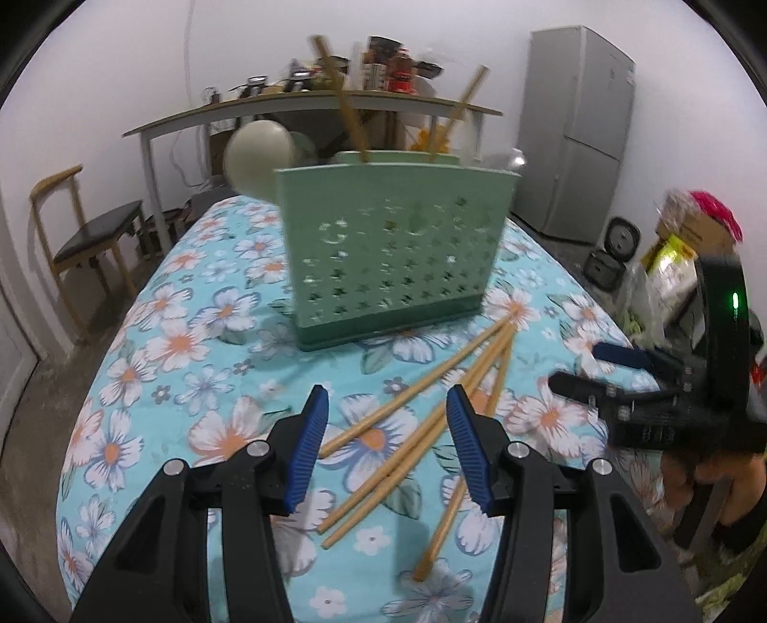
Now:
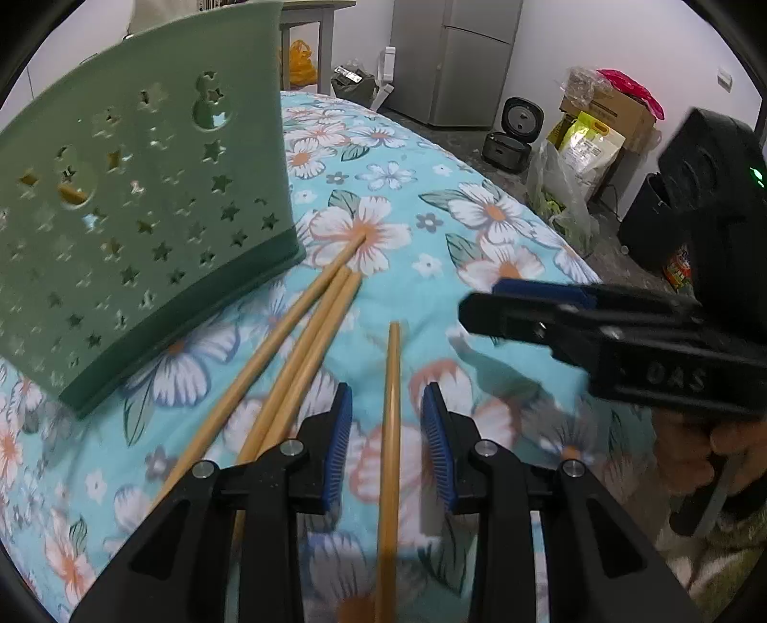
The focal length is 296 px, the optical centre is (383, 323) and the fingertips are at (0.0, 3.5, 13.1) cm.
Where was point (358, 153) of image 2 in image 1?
[511, 257]
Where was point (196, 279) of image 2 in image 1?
[418, 304]
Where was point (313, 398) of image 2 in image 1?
[489, 377]
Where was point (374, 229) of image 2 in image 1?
[522, 308]
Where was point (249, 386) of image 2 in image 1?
[457, 363]
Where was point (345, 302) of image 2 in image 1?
[508, 339]
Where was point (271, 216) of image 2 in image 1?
[472, 285]
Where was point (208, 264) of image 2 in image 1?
[426, 299]
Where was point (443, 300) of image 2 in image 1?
[555, 351]
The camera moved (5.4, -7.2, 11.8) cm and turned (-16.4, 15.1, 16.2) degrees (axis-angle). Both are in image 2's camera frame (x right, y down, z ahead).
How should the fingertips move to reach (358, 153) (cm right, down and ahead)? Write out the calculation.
In image 1: (511, 257)
Lens distortion: too large to triangulate
Depth by eye ≈ 23.1 cm
Right of the camera ≈ -2.3 cm
Down from the camera ≈ -15.1 cm
Offset = (right, down, depth) - fingertips = (-2.3, -15.1, 23.1) - (0.0, 3.5, 13.1) = (-2.3, -18.6, 10.0) cm
Would closing now pinch that exact spot? no
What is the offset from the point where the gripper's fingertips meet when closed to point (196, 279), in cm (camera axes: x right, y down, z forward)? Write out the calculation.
In image 1: (418, 304)
Lens distortion: too large to triangulate
Depth by eye ≈ 12.4 cm
Right of the camera ≈ -9.3 cm
Down from the camera ≈ -2.2 cm
Offset = (right, down, depth) - fingertips = (-9.3, -2.2, 12.4) - (0.0, 3.5, 13.1) = (-9.3, -5.7, -0.7) cm
Would closing now pinch that exact spot? no
